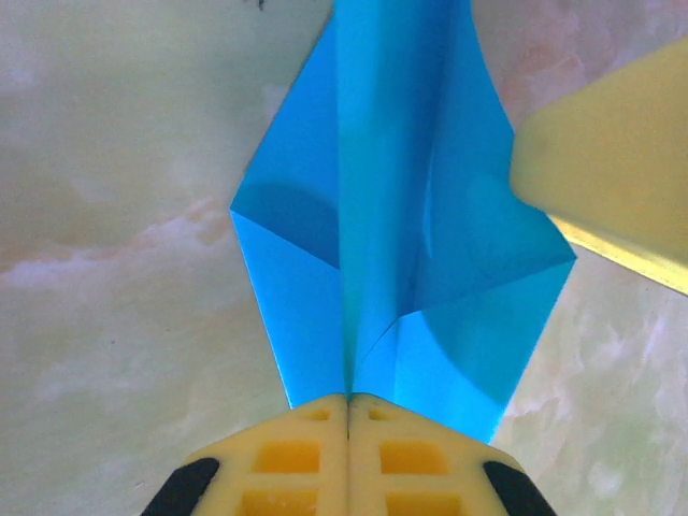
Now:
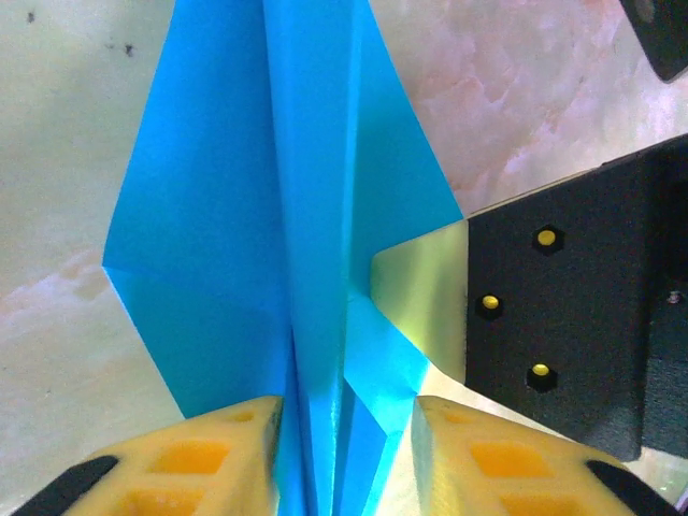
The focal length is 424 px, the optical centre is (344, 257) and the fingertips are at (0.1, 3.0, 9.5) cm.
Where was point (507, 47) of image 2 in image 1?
[611, 28]
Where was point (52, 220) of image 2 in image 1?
[182, 164]
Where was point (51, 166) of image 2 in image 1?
[186, 111]
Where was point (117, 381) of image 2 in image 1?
[227, 327]
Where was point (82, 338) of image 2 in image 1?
[199, 281]
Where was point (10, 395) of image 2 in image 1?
[136, 328]
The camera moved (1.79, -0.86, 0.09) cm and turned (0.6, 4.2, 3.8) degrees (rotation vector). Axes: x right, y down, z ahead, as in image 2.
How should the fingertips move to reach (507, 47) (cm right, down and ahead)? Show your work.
Same point in image 1: (611, 28)
Lens distortion: small
Without the rotation = (611, 28) rotated by (-0.6, -4.2, -3.8) degrees = (554, 27)
Shift in x = 554 − 507 = 47 px
Pixels from centre = 554 − 344 = 210 px
Depth = (focal length × move right − pixels from centre × move ahead) ÷ shift = (424 × 1.79 − 210 × 0.09) ÷ 47 = (758.96 − 18.9) ÷ 47 = 740.06 ÷ 47 = 15.7 cm
Right of the camera = (x − centre x) × depth ÷ focal length = (507 − 344) × 15.7 ÷ 424 = 6.0 cm
Down from the camera = (y − centre y) × depth ÷ focal length = (47 − 257) × 15.7 ÷ 424 = -7.8 cm
From the fingertips = (right, down, depth) − fingertips = (6.0, -7.8, 15.7) − (0.1, 3.0, 9.5) = (5.9, -10.8, 6.2) cm
Would the fingertips close on that exact spot? no
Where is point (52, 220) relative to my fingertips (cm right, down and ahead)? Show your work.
Same point in image 1: (182, 164)
Lens distortion: small
Without the rotation = (182, 164) rotated by (-0.6, -4.2, -3.8) degrees = (140, 178)
Shift in x = 140 − 52 = 88 px
Pixels from centre = 140 − 344 = -204 px
Depth = (focal length × move right − pixels from centre × move ahead) ÷ shift = (424 × 1.79 − (-204) × 0.09) ÷ 88 = (758.96 − (-18.36)) ÷ 88 = 777.32 ÷ 88 = 8.8 cm
Right of the camera = (x − centre x) × depth ÷ focal length = (52 − 344) × 8.8 ÷ 424 = -6.1 cm
Down from the camera = (y − centre y) × depth ÷ focal length = (220 − 257) × 8.8 ÷ 424 = -0.8 cm
From the fingertips = (right, down, depth) − fingertips = (-6.1, -0.8, 8.8) − (0.1, 3.0, 9.5) = (-6.2, -3.8, -0.7) cm
Would the fingertips close on that exact spot? no
